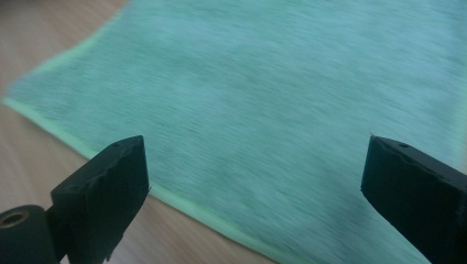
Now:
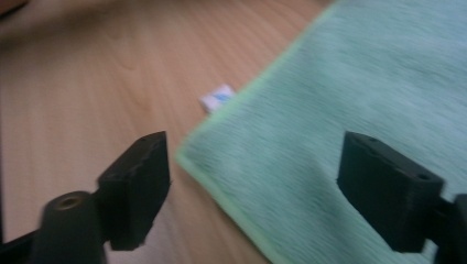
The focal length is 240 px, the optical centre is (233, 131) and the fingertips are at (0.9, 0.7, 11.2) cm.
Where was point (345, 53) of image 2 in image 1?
[156, 9]
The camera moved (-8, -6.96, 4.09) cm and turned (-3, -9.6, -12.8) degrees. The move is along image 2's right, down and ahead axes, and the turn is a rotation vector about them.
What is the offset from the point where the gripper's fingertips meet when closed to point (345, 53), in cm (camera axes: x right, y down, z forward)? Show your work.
Match in image 1: (156, 9)
Lens distortion: small
With the camera's turn undone = (156, 9) rotated by (3, 9.6, 12.8) degrees = (226, -13)
Disparity in x = 226 - 345 = -119 px
Pixels from centre = 226 - 233 = -7 px
Depth = (focal length × move right - pixels from centre × move ahead) / disparity = (240 × (-8) - (-7) × 4.09) / (-119) = (-1920 - (-28.63)) / (-119) = -1891.37 / (-119) = 15.9 cm
Right of the camera = (x - centre x) × depth / focal length = (345 - 233) × 15.9 / 240 = 7.4 cm
Down from the camera = (y - centre y) × depth / focal length = (53 - 131) × 15.9 / 240 = -5.2 cm
Offset = (right, down, depth) - fingertips = (7.4, -5.2, 15.9) - (0.9, 0.7, 11.2) = (6.5, -5.9, 4.7) cm
Is that point where the fingertips would close? no
